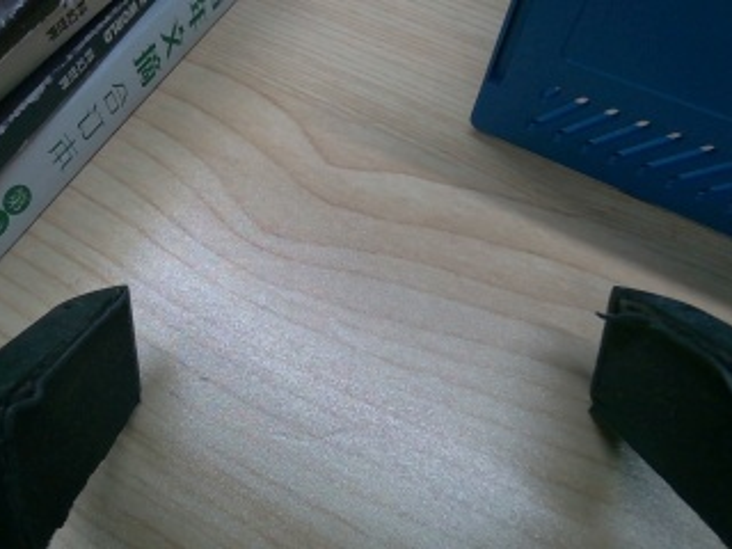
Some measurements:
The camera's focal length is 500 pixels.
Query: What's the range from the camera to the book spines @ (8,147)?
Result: About 0.095 m.
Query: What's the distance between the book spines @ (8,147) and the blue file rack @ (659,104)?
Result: About 0.131 m.
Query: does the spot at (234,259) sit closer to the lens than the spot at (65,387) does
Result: No.
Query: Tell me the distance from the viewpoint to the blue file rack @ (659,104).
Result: About 0.102 m.
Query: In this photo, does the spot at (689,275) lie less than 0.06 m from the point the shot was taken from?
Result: No.
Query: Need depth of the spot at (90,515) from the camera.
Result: About 0.086 m.
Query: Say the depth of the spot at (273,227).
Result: About 0.114 m.
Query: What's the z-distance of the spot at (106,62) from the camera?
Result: About 0.110 m.
